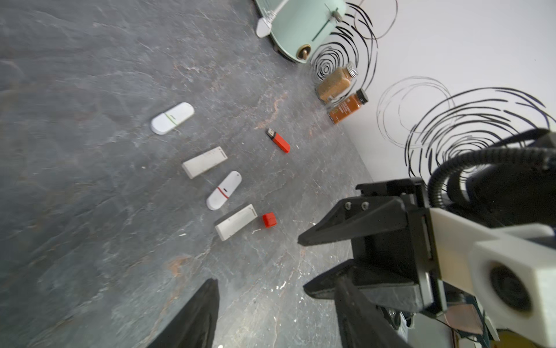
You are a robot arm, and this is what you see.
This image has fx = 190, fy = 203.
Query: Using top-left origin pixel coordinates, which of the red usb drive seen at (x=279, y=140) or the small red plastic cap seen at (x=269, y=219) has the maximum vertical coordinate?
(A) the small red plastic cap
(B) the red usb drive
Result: (A) the small red plastic cap
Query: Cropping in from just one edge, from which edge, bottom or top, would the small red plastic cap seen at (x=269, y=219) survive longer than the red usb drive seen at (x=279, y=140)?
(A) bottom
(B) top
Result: (B) top
